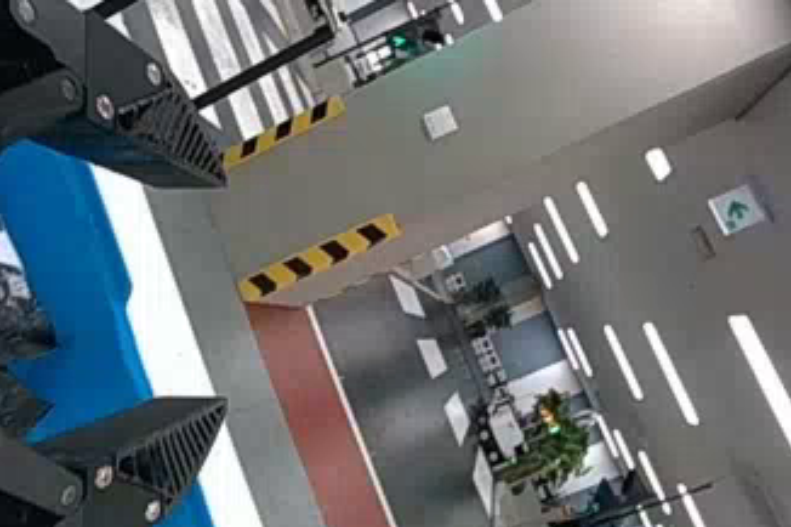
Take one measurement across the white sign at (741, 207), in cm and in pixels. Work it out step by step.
Real size ≈ 23.7 cm
Endpoints: (717, 218), (757, 201)
Size in pixels = √((757 − 717)² + (218 − 201)²) = 43 px
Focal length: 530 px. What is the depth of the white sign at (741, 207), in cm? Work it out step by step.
Distance from the camera = focal length × real size / size in pixels = 530 × 23.7 / 43 = 292.1 cm
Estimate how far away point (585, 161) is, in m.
2.550
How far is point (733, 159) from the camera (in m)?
3.078
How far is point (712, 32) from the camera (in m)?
2.159
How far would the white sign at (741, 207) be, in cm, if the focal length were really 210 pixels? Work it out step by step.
Distance from the camera = focal length × real size / size in pixels = 210 × 23.7 / 43 = 115.7 cm
